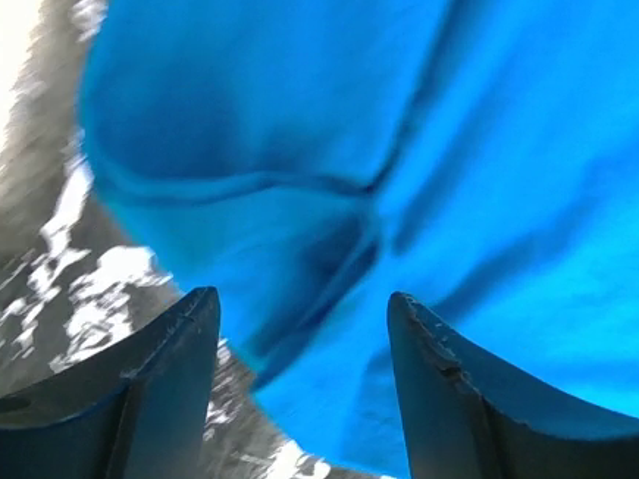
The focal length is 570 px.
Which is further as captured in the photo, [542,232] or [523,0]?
[542,232]

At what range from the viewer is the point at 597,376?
248 mm

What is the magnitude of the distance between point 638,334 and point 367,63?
17.0cm

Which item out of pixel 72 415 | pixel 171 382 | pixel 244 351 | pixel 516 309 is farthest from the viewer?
pixel 516 309

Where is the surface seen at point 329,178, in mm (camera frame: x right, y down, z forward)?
(3, -18, 174)

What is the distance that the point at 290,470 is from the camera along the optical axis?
236mm

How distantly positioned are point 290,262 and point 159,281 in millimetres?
42

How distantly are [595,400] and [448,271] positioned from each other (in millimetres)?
111

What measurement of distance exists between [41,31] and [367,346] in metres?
0.139

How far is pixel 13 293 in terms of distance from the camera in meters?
0.172

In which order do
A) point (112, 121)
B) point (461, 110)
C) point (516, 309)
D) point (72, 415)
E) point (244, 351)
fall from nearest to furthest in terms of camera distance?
point (72, 415) → point (112, 121) → point (461, 110) → point (244, 351) → point (516, 309)

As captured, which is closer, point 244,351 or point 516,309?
point 244,351

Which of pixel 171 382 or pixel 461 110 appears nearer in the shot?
pixel 171 382

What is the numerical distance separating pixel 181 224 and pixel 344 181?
50mm

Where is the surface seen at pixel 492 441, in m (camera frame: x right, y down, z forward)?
(0.021, 0.024, 0.070)

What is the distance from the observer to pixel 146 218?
0.166 metres

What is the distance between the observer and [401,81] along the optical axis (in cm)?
16.6

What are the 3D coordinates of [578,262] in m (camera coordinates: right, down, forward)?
(0.097, 0.009, 0.215)

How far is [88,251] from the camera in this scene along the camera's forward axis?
17.2cm

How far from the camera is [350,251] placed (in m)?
0.185

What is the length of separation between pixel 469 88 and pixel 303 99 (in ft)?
0.167

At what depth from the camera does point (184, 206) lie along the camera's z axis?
16.5 centimetres

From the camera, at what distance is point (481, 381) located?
9.0 cm
